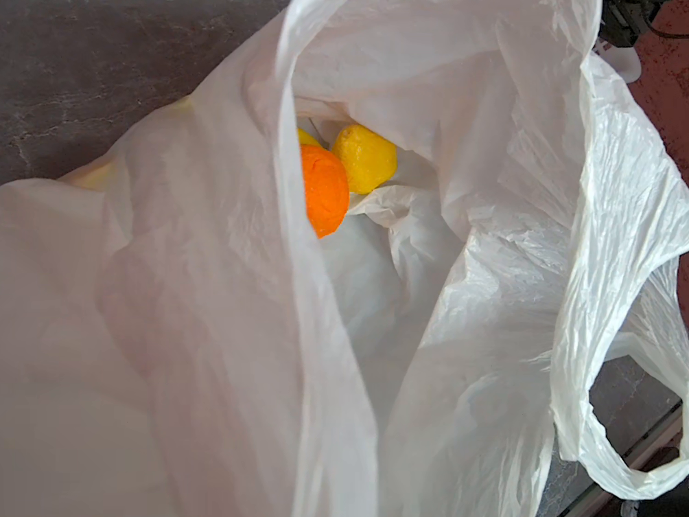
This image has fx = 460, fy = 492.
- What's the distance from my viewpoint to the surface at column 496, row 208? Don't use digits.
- eleven inches
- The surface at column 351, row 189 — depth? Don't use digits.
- fourteen inches
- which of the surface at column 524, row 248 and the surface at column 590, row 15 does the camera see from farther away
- the surface at column 524, row 248
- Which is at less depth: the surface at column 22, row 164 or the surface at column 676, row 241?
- the surface at column 676, row 241
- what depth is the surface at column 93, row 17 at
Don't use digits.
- thirteen inches
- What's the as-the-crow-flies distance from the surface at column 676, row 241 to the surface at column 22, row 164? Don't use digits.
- fourteen inches
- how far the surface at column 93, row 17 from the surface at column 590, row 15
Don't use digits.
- fourteen inches
